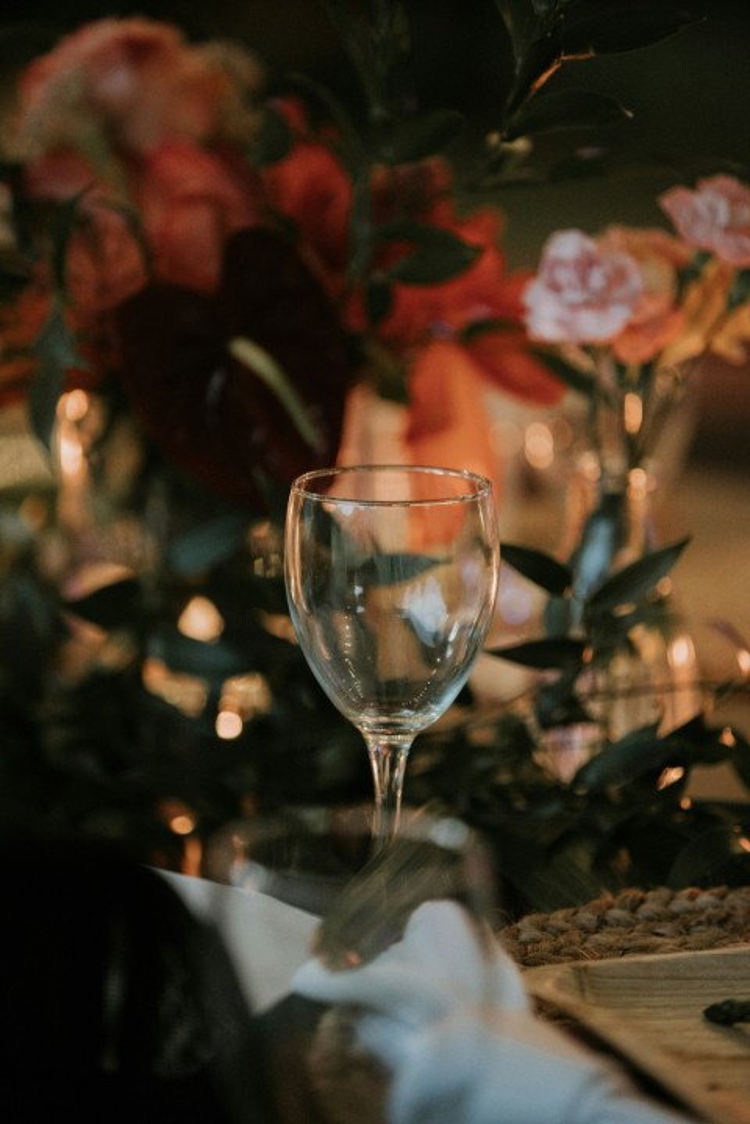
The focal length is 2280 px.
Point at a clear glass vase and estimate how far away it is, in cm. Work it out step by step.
Location: (602, 553)
Opposite edges: (621, 737), (627, 397)
Size in pixels = √((627 − 621)² + (737 − 397)²) = 340 px
Real size ≈ 15.1 cm
Depth = focal length × real size / size in pixels = 2280 × 15.1 / 340 = 101.3 cm
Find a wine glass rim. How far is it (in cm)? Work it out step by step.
Location: (422, 470)
Opposite edges: (292, 481), (491, 484)
Size in pixels = √((491 − 292)² + (484 − 481)²) = 199 px
Real size ≈ 6.9 cm
Depth = focal length × real size / size in pixels = 2280 × 6.9 / 199 = 79.1 cm
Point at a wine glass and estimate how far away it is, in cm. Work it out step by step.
Location: (391, 600)
Opposite edges: (388, 840), (391, 465)
Size in pixels = √((391 − 388)² + (840 − 465)²) = 375 px
Real size ≈ 12.6 cm
Depth = focal length × real size / size in pixels = 2280 × 12.6 / 375 = 76.6 cm
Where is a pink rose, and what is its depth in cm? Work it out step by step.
Location: (133, 89)
Opposite edges: (21, 96), (258, 83)
Size in pixels = √((258 − 21)² + (96 − 83)²) = 237 px
Real size ≈ 11.4 cm
Depth = focal length × real size / size in pixels = 2280 × 11.4 / 237 = 109.7 cm
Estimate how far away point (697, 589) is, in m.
1.39
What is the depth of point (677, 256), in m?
0.99
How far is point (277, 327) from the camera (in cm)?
99.0
